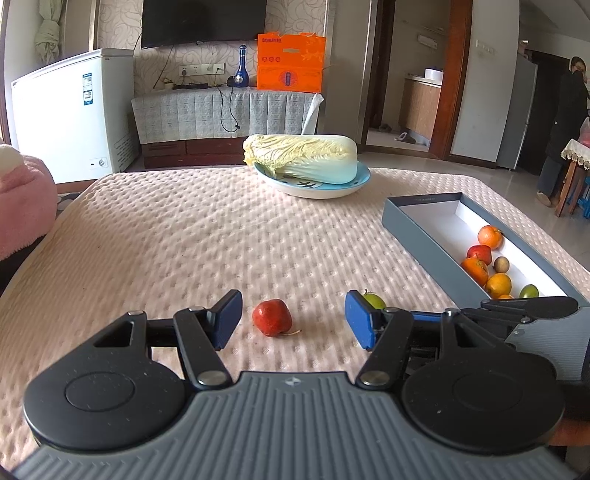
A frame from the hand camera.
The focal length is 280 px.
Out of the blue-rimmed plate and the red fruit at [271, 315], the one further from the camera is the blue-rimmed plate.
The estimated width of the red fruit at [271, 315] is 0.029 m.
